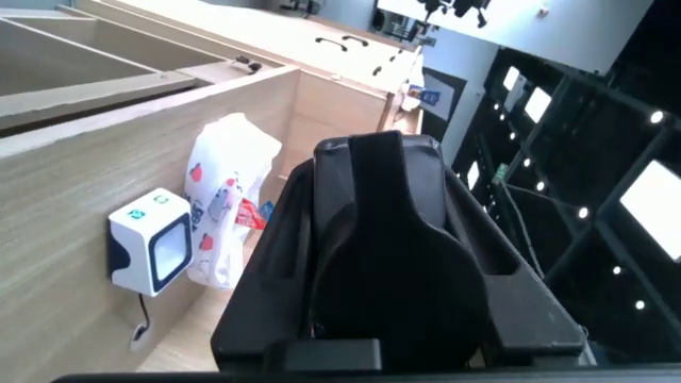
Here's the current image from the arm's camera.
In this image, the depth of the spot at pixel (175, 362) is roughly 59.6 centimetres.
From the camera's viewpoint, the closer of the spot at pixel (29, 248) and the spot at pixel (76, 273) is the spot at pixel (29, 248).
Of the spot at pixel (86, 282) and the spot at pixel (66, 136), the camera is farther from the spot at pixel (86, 282).
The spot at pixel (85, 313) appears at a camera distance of 42.5 centimetres.
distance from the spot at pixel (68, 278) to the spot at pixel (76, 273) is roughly 1.1 centimetres
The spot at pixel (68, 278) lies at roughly 37.7 centimetres from the camera.
